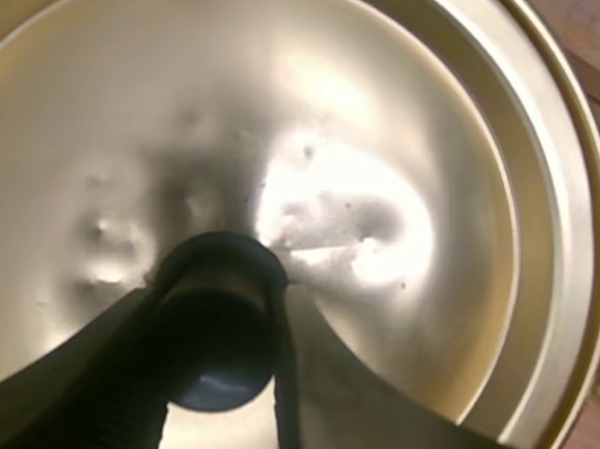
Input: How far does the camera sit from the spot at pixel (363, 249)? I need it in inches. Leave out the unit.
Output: 5.5
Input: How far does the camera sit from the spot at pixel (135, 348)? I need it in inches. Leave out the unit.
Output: 4.1
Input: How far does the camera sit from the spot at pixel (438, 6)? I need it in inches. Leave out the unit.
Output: 4.8
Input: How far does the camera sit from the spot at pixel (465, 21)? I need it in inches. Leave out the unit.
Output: 4.9
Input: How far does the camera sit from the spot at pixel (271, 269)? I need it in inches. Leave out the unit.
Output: 5.2
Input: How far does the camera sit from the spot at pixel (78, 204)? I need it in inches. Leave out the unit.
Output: 5.3
